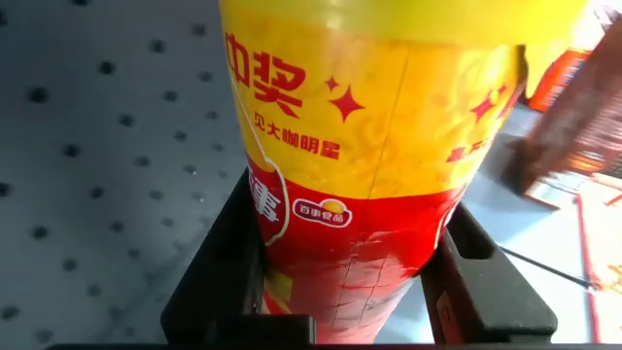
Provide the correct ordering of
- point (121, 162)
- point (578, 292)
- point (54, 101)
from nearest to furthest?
point (54, 101) → point (121, 162) → point (578, 292)

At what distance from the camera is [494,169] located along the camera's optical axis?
15.20 inches

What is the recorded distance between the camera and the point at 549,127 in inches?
14.05

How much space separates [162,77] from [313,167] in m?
0.13

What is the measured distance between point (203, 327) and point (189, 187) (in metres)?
0.15

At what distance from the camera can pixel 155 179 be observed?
17.2 centimetres

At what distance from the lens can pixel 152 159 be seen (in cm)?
16.4

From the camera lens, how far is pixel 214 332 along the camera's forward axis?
6.2cm

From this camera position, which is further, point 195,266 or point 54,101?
point 54,101

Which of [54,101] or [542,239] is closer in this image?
[54,101]

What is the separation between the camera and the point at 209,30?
0.539 ft

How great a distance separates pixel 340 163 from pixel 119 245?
155 mm

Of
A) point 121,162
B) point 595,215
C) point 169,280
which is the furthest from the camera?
point 595,215

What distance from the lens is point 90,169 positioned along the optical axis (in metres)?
0.14

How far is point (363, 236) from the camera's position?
0.07m

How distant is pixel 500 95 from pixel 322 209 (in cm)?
3.6

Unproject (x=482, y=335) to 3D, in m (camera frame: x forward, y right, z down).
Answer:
(0.063, 0.034, 0.031)

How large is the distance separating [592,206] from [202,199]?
409 mm

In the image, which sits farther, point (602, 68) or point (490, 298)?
point (602, 68)

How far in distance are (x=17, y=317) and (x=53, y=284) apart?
1.6cm

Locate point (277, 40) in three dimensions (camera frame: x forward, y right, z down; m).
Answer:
(0.046, -0.005, -0.020)

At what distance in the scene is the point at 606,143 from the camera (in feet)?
0.93

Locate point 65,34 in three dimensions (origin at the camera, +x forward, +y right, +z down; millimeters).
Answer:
(109, -82, -49)
